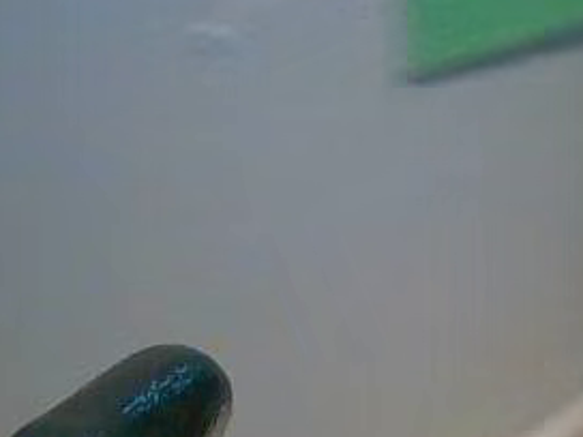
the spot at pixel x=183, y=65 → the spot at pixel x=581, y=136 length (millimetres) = 469
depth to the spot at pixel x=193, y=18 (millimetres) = 564
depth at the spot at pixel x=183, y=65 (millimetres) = 571
